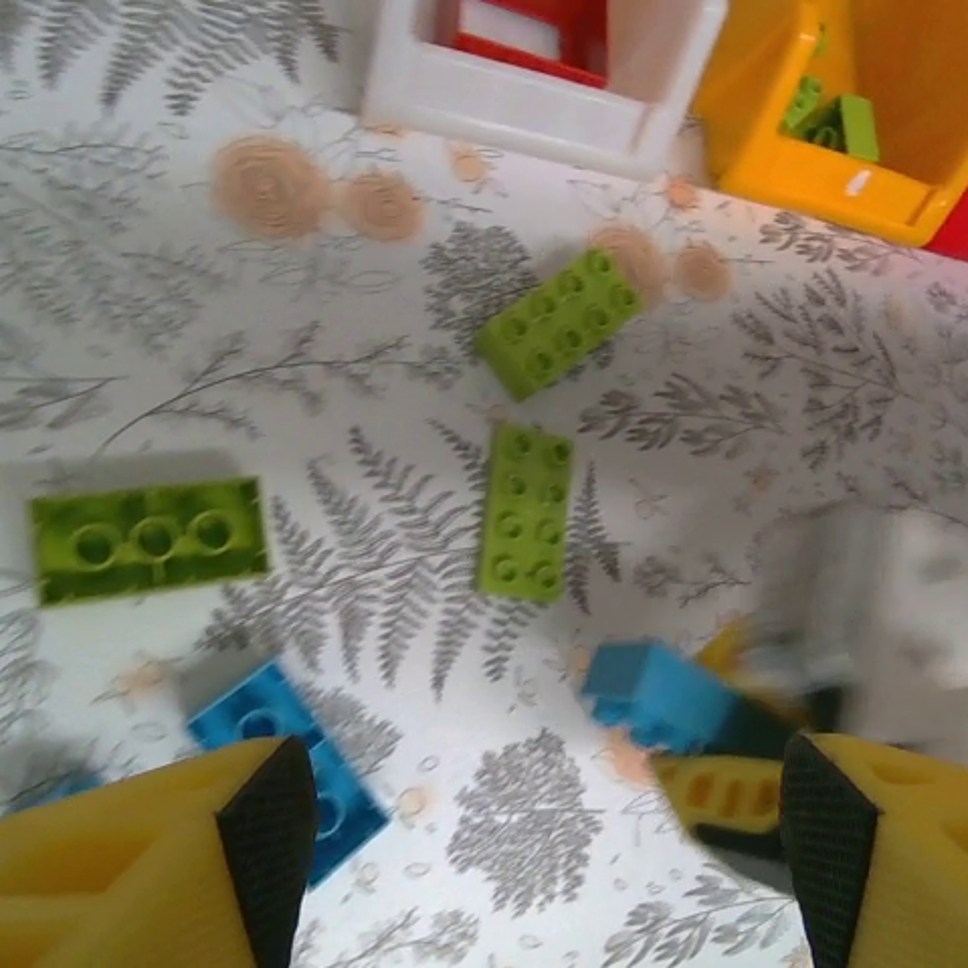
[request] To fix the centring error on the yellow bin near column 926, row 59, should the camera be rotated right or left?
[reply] right
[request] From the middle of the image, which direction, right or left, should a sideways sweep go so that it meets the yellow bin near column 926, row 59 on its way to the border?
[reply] right
